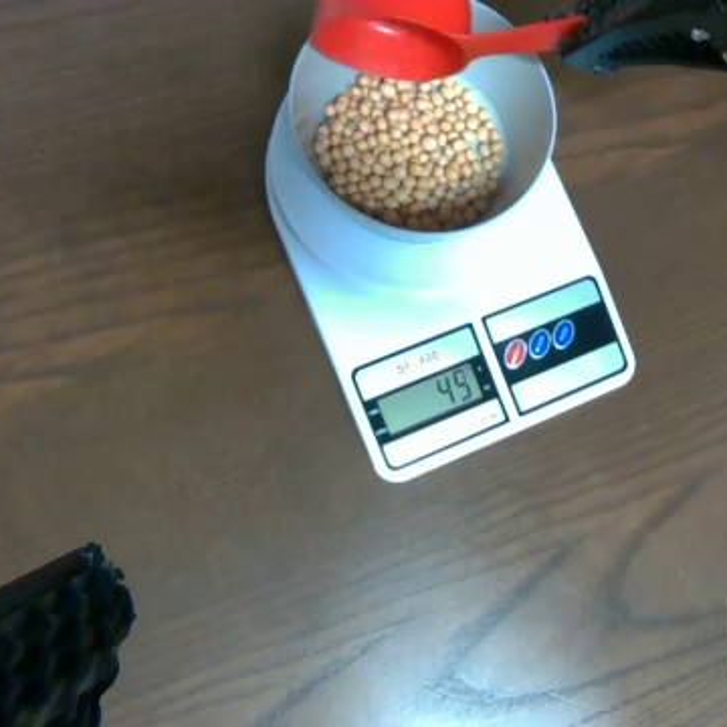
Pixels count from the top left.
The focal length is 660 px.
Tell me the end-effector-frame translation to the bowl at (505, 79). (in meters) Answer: 0.033 metres right, then 0.056 metres up, then 0.279 metres forward
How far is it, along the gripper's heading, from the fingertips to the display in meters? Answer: About 0.228 metres
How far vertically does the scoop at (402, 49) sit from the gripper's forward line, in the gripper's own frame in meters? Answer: 0.070 metres up
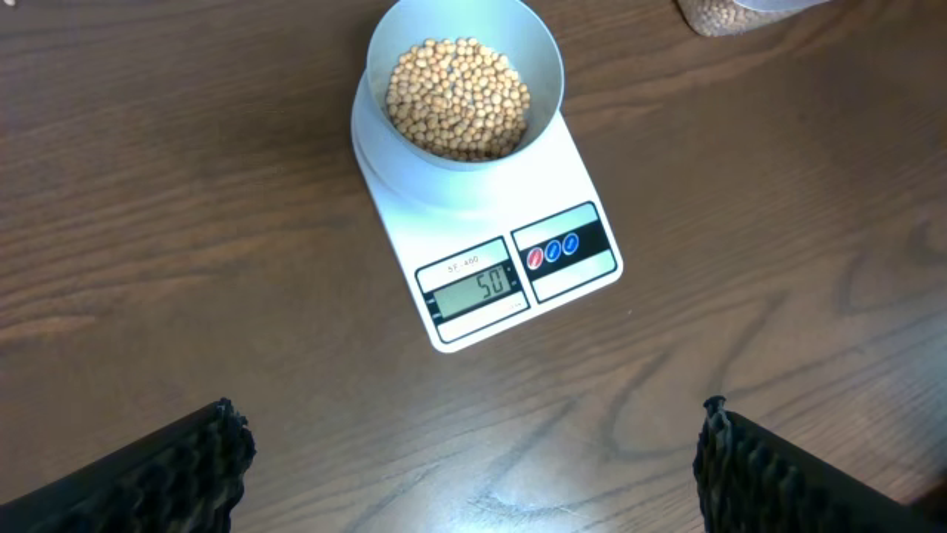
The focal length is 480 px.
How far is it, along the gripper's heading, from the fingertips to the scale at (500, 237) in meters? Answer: About 0.243 metres
